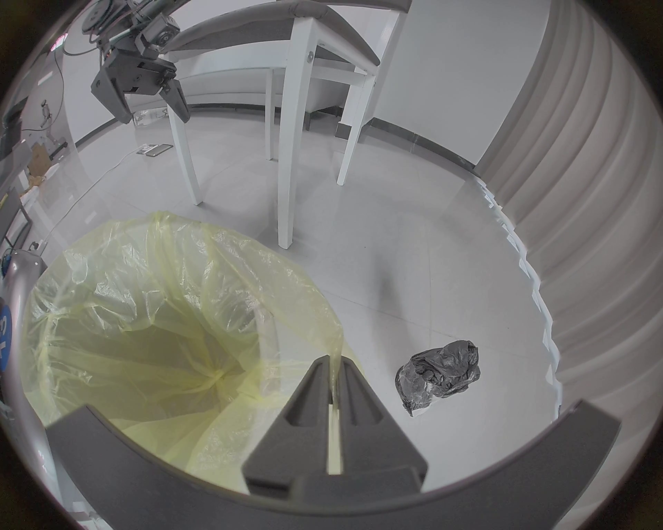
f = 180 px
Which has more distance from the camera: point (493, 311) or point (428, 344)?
point (493, 311)
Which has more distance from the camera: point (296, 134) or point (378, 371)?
point (378, 371)
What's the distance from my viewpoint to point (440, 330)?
13.0 inches
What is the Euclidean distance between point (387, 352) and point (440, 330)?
5.4 inches
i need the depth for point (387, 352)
11.7 inches
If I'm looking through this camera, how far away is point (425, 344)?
12.3 inches
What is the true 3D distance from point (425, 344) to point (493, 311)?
10.1 inches
